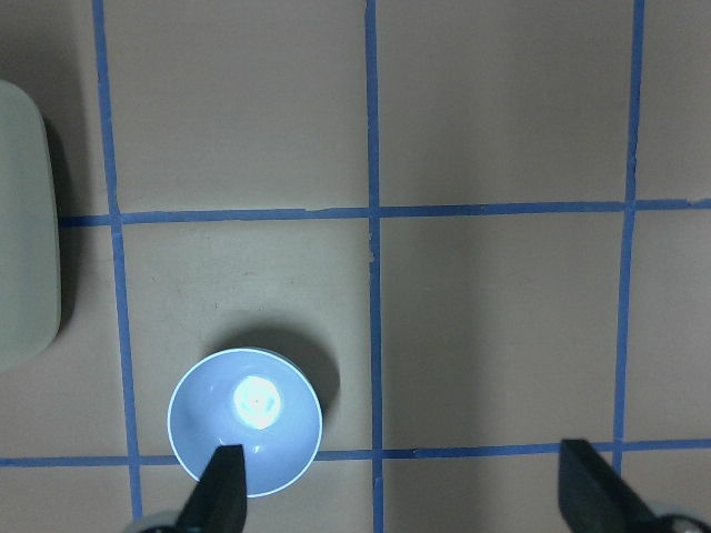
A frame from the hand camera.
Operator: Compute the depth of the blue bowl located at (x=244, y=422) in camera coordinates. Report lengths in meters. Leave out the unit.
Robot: 0.496
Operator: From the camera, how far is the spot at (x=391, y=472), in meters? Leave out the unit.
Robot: 0.507
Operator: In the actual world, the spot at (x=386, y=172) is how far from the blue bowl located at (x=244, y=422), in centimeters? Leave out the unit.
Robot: 27.4
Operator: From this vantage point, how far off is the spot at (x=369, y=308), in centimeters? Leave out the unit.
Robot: 48.9
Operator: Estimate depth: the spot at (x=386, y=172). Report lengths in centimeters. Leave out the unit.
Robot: 47.4
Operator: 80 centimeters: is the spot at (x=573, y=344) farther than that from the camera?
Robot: No.
